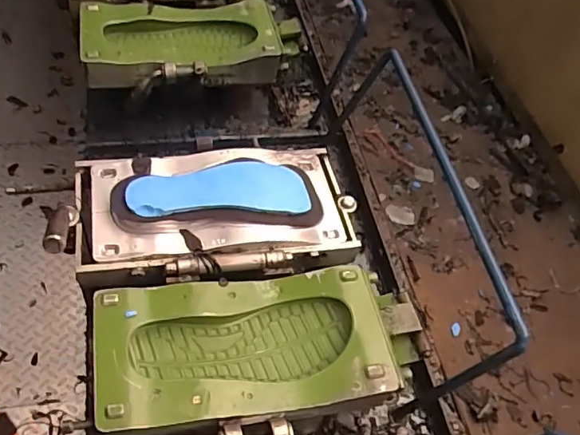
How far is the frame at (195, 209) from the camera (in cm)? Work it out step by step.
Endpoints: (67, 228), (356, 204)
True span ≈ 41.5 cm
Span in pixels = √((356 - 67)² + (228 - 204)²) = 290 px
Focal length ≈ 520 px
Depth = focal length · true span / span in pixels = 520 · 41.5 / 290 = 74.4 cm
